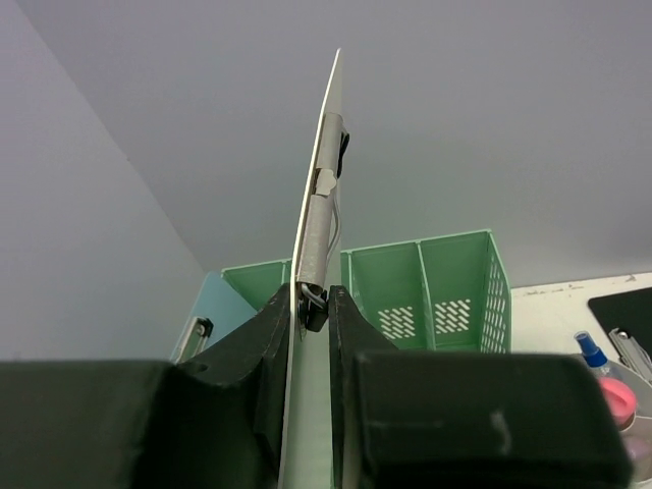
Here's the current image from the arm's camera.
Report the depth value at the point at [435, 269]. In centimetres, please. About 48.4 centimetres from the camera.
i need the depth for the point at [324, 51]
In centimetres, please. Looks like 41.1 centimetres.
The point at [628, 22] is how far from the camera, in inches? It's about 15.2 inches away.
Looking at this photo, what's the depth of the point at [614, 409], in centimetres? 40.4 centimetres from the camera.
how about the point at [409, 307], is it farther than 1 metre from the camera no
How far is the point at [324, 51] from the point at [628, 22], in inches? 11.8 inches
